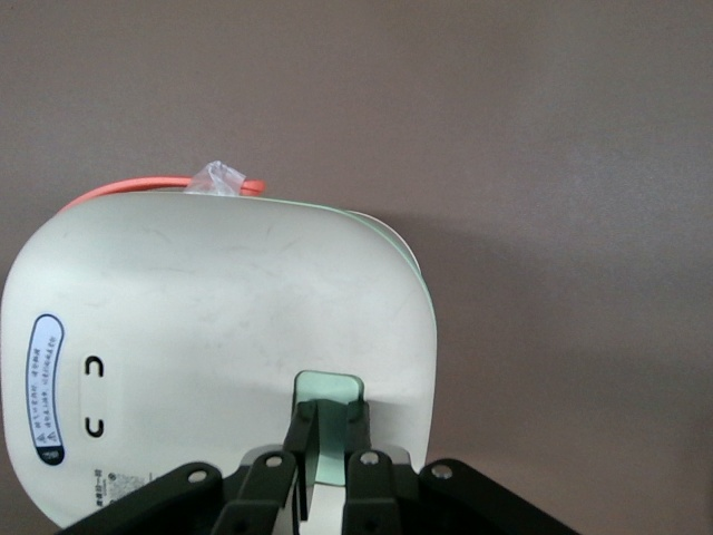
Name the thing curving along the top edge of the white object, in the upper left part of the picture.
an orange-red cord or tube
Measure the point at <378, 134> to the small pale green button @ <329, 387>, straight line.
21.4cm
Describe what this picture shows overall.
A white, rounded plastic appliance with a pale green tab and a blue-and-white label sits against a plain brownish-grey surface. An orange-red cord with a bit of clear plastic wrap shows behind its top edge. The black gripper reaches in from the bottom, close to the green tab.
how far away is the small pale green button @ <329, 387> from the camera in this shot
16.4cm
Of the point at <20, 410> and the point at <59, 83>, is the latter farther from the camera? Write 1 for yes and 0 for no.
1
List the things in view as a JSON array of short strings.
["white rounded plastic appliance", "pale green tab", "blue-and-white label", "QR code", "orange-red cord", "clear plastic wrap", "black gripper", "brownish-grey surface"]
